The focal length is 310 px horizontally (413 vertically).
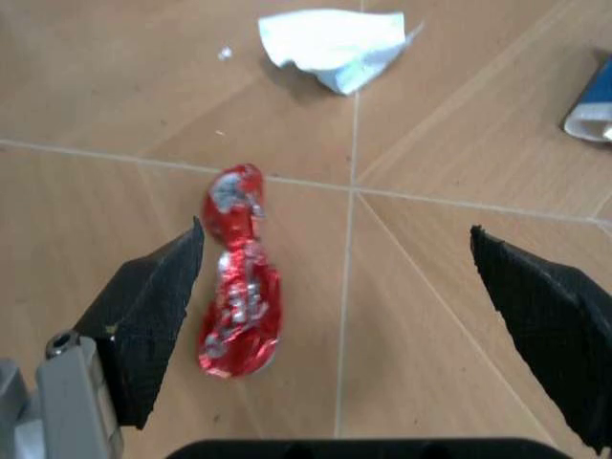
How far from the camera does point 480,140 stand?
0.30m

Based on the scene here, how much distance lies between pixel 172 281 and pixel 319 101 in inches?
10.22

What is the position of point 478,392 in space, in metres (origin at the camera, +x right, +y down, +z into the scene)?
(0.125, 0.086, 0.220)

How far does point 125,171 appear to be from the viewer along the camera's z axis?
298 millimetres

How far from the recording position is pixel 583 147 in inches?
11.49

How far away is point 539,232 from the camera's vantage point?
26.2 centimetres

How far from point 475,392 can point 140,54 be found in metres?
0.42

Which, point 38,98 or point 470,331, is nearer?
point 470,331

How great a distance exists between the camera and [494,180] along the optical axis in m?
0.28

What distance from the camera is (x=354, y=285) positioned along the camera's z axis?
0.825 feet

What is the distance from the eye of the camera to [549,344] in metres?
0.08

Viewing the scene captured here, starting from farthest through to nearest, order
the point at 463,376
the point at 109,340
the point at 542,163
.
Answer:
the point at 542,163, the point at 463,376, the point at 109,340

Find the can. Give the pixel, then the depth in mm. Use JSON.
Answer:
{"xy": [239, 277], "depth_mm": 215}

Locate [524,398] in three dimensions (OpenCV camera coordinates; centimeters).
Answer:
(15.7, 8.8, 21.8)

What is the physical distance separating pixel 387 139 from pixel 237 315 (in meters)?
0.19

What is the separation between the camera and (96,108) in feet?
1.08

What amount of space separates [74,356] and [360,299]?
207mm

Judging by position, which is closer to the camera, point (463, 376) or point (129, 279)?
point (129, 279)
